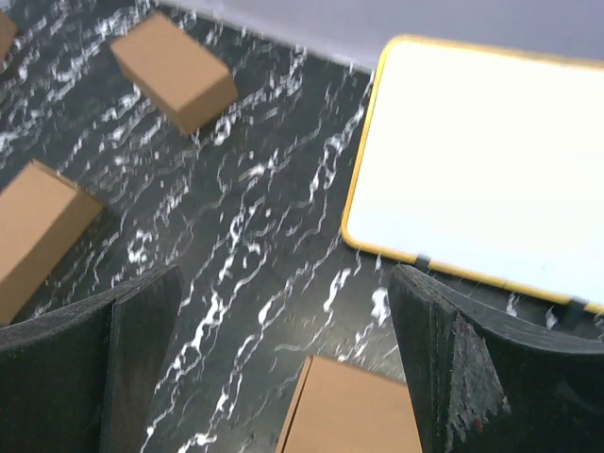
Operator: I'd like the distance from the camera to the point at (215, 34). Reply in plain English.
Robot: Measured from the camera, the point at (215, 34) is 59.8 cm away.
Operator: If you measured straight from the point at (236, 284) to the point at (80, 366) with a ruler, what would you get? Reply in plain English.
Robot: Measured in 3D, the distance from the point at (236, 284) to the point at (80, 366) is 35.6 cm.
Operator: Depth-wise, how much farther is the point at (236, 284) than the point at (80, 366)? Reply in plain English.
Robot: The point at (236, 284) is more remote from the camera than the point at (80, 366) by 35.3 cm.
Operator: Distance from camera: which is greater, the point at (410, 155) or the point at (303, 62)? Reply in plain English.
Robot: Measured from the camera, the farther of the point at (410, 155) and the point at (303, 62) is the point at (303, 62).
